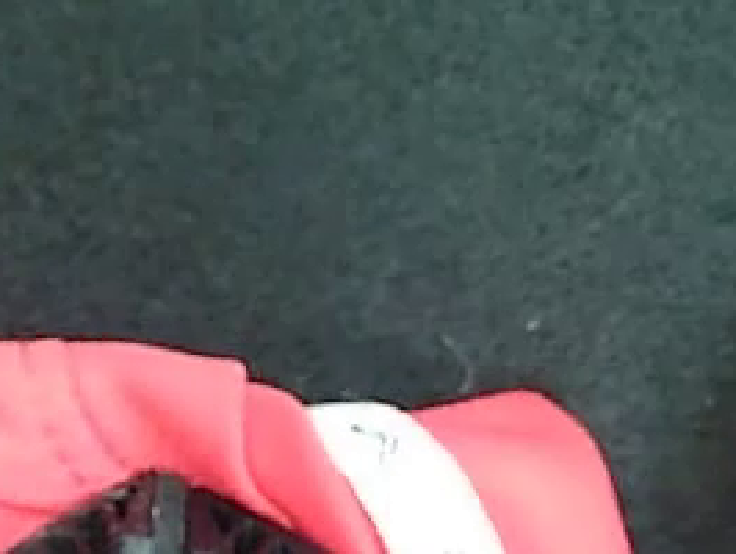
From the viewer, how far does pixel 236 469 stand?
0.400ft

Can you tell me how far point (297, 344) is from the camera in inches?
4.88

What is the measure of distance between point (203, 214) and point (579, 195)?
0.119 feet

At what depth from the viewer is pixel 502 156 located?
0.12 m

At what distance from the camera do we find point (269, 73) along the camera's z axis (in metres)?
0.12

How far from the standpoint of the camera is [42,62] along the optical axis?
0.12 m

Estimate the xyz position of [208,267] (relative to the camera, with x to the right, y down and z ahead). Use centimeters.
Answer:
(-1.6, -0.1, 12.2)

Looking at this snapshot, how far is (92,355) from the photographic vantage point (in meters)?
0.12

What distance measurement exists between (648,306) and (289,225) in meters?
0.04

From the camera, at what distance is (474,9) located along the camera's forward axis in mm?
120

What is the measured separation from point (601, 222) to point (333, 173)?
0.03 m

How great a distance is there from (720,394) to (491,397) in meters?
0.02

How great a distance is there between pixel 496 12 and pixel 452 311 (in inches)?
1.14

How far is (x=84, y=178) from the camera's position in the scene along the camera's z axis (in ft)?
0.39

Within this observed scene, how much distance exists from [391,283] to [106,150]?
31 mm

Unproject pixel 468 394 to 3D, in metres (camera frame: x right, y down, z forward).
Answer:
(0.010, 0.012, 0.127)

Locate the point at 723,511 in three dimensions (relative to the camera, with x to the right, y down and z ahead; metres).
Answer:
(0.036, 0.024, 0.132)

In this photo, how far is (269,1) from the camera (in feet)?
0.39
